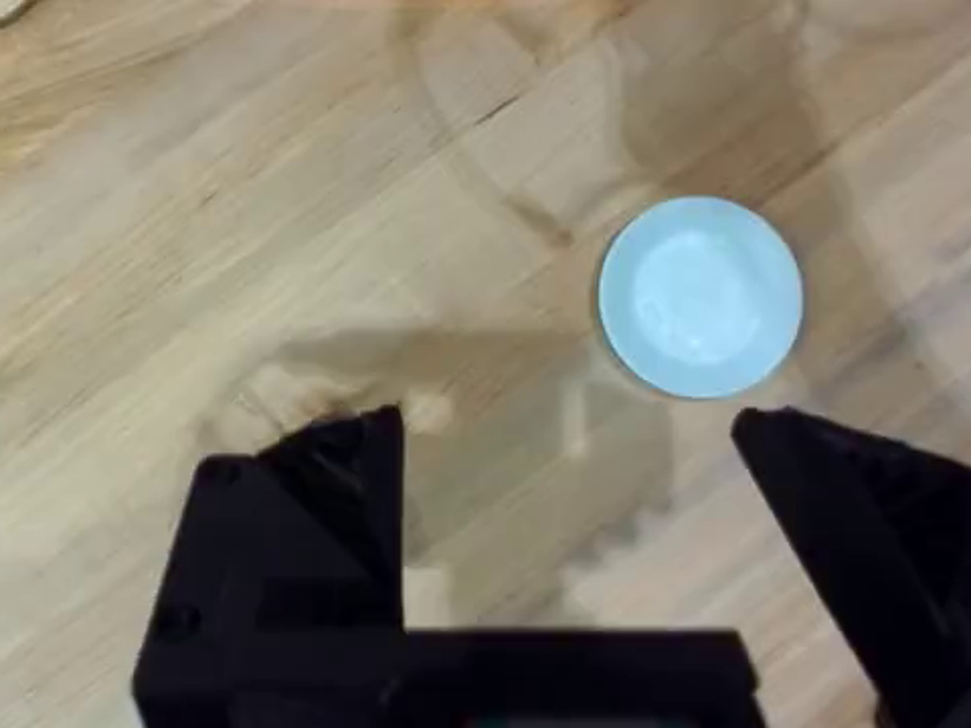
i need the depth for the pale blue plate
Give it in centimeters. Number only.
41.9
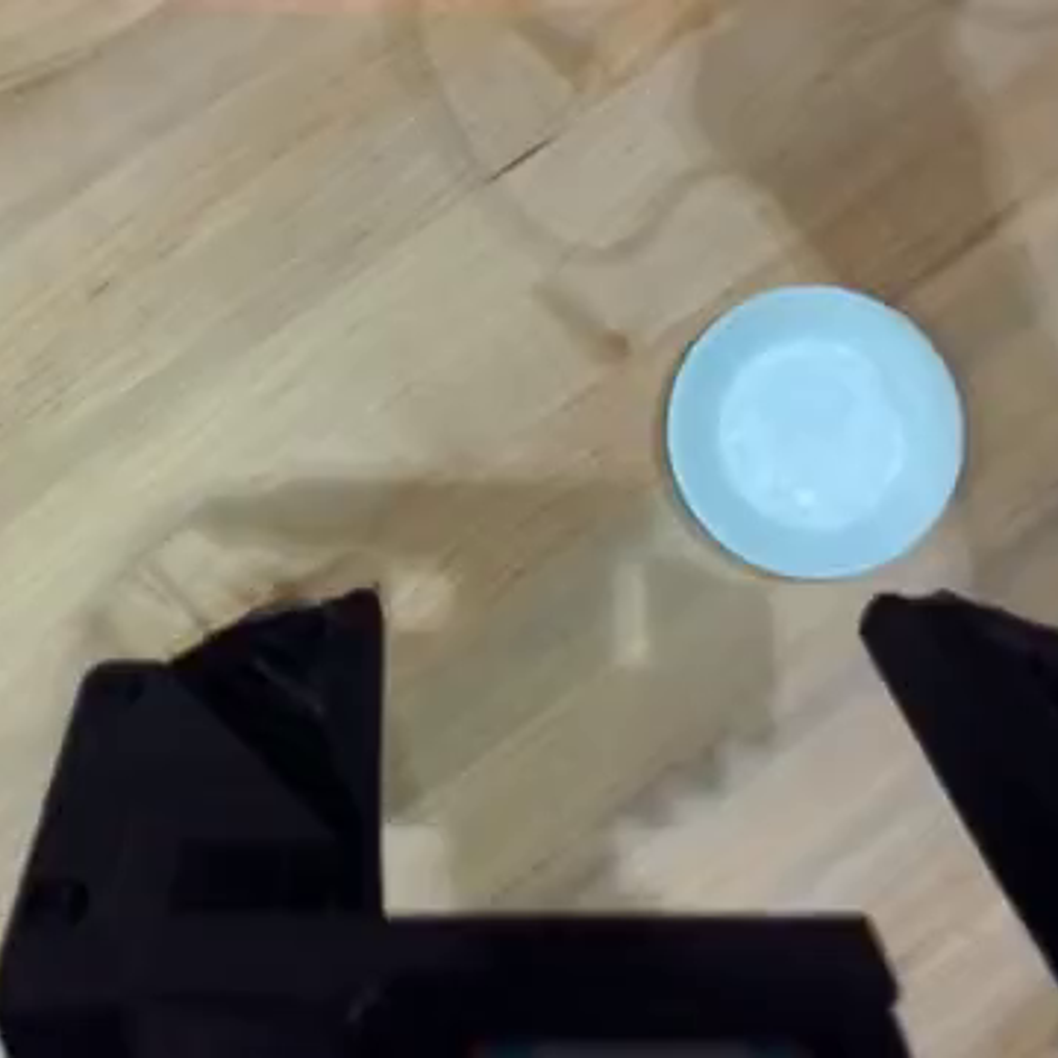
i need the depth for the pale blue plate
Give it in centimeters. Number only.
42.0
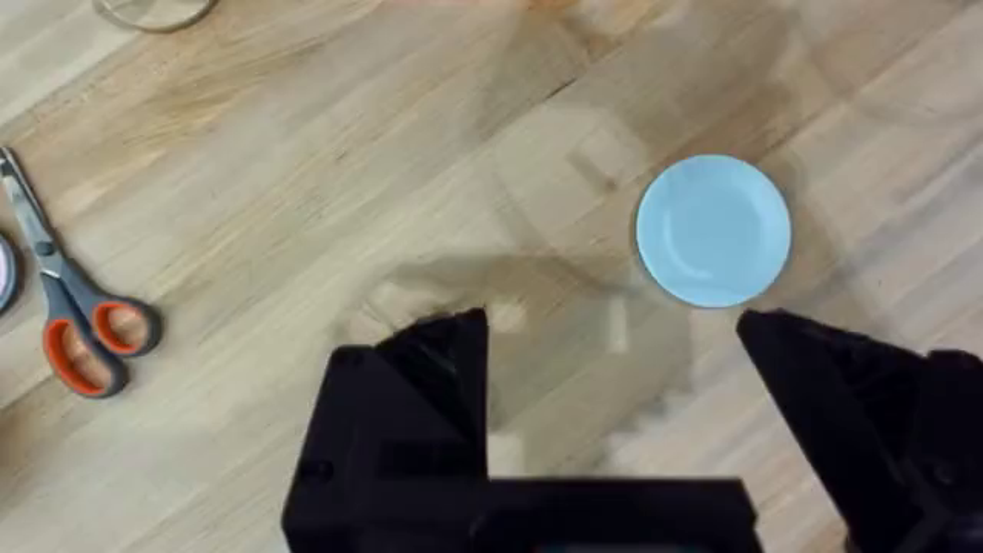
i need the depth for the pale blue plate
Give it in centimeters. Number only.
42.1
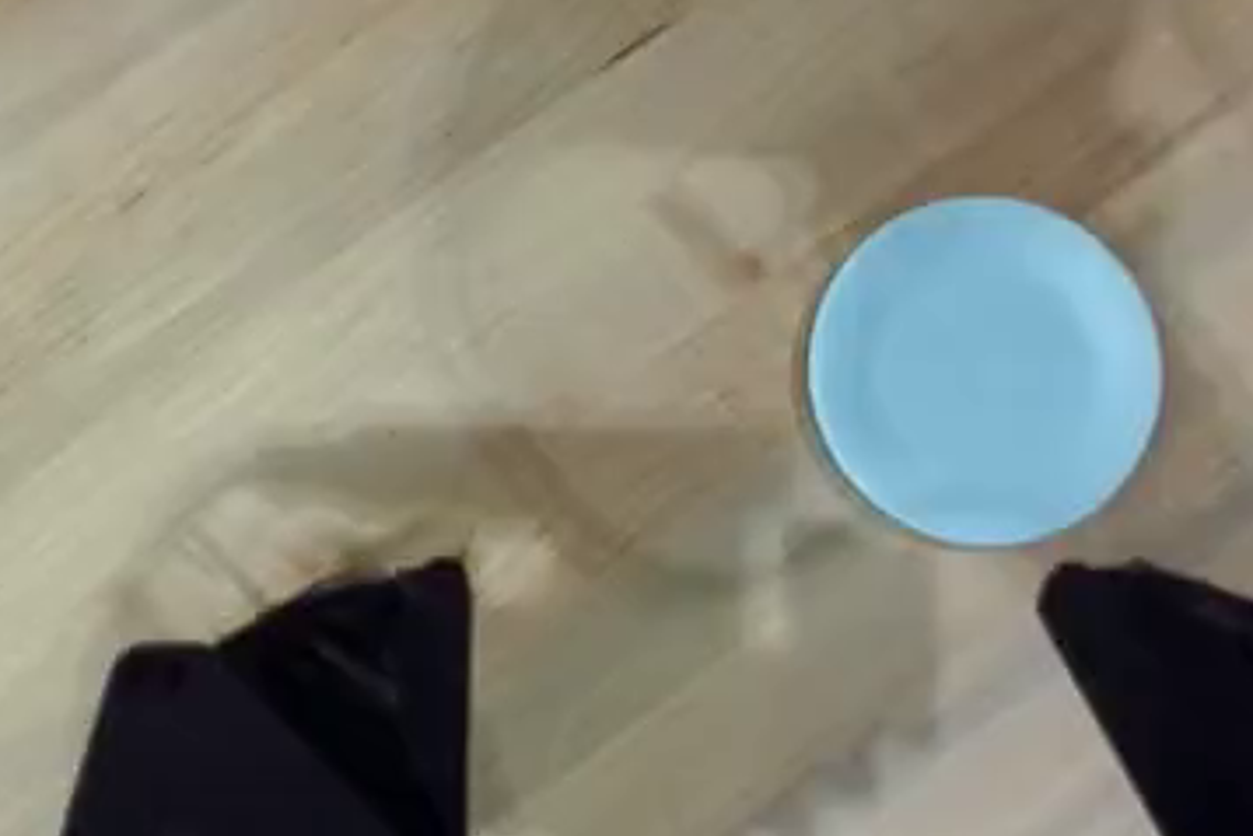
i need the depth for the pale blue plate at (981, 348)
Give it in centimeters. Number only.
42.0
